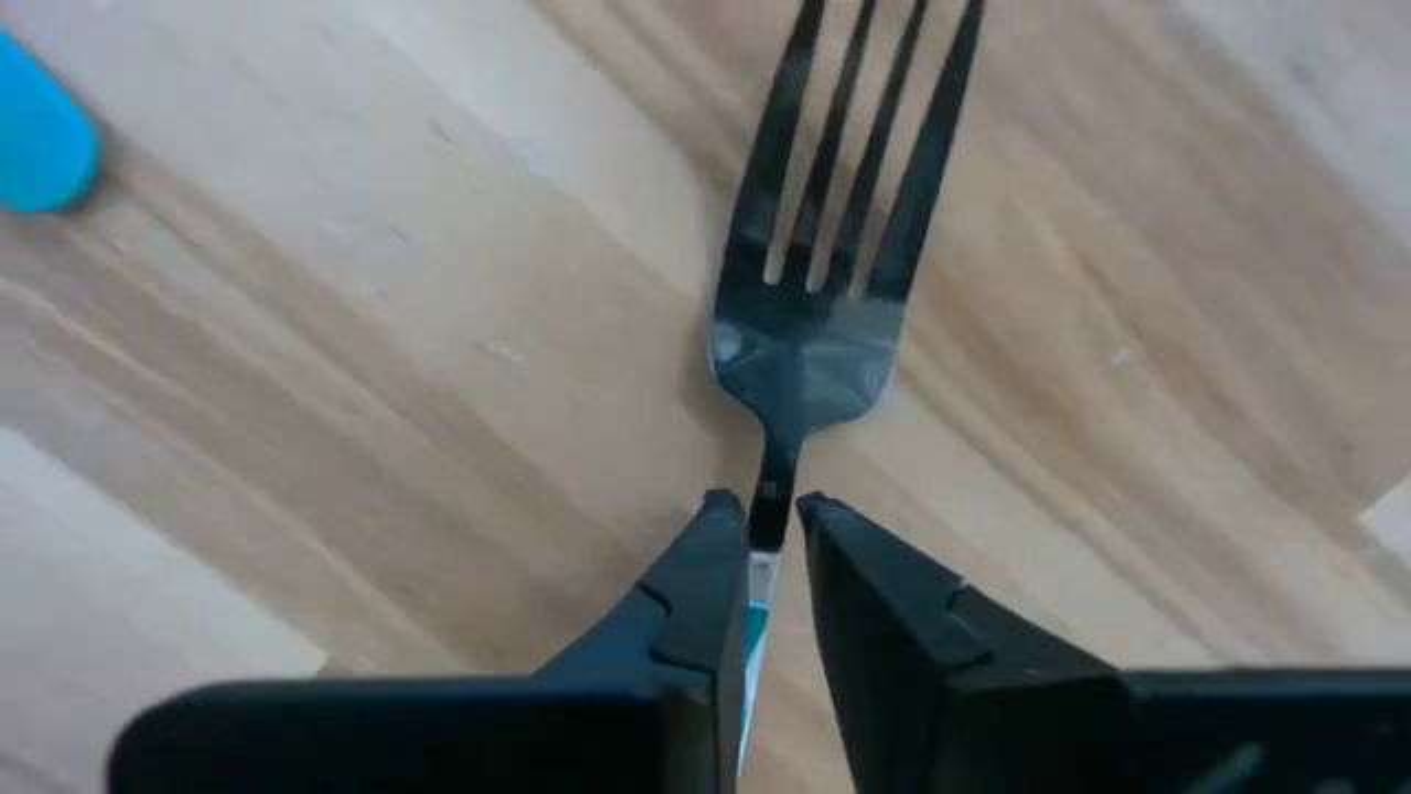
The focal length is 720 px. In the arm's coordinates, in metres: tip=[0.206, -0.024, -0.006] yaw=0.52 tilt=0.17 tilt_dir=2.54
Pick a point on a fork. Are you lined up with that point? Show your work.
Fork: pixel (827, 331)
Going straight down, the gripper lands at: (784, 520)
Gap right in the picture ≈ 0.006 m
Gap up in the picture ≈ 0.028 m
Picture right, in the arm's axes = (cos(yaw), sin(yaw)) = (cos(0.52), sin(0.52)) = (0.868, 0.497)
Picture up, in the arm's axes = (-sin(yaw), cos(yaw)) = (-0.497, 0.868)
Move = gap right × picture right + gap up × picture up = 0.006 × (0.868, 0.497) + 0.028 × (-0.497, 0.868) = (-0.009, 0.027) m
New position = tip + move = (0.206, -0.024) + (-0.009, 0.027) = (0.197, 0.003) m
Length of the move = √((-0.009)² + 0.027²) = 0.028 m
Lined up (within 0.02 m)? 0.028 ≥ 0.02, so no
